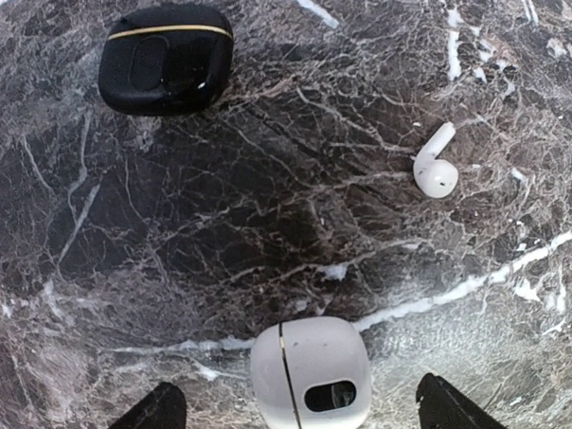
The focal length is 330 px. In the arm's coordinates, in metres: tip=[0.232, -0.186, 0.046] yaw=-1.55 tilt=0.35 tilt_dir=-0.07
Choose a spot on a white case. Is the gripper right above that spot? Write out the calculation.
White case: pixel (311, 379)
Spot straight below the gripper: (301, 381)
Error right in the image: about 0.003 m
Error up in the image: about 0.001 m
Image right, in the arm's axes = (cos(yaw), sin(yaw)) = (cos(-1.55), sin(-1.55)) = (0.021, -1.000)
Image up, in the arm's axes = (-sin(yaw), cos(yaw)) = (1.000, 0.021)
Move = error right * image right + error up * image up = 0.003 * (0.021, -1.000) + 0.001 * (1.000, 0.021) = (0.001, -0.003) m
Target = tip + move = (0.232, -0.186) + (0.001, -0.003) = (0.233, -0.189) m
Length of the move = sqrt(0.001^2 + (-0.003)^2) = 0.003 m
Lined up (within 0.02 m)? 0.003 < 0.02, so yes
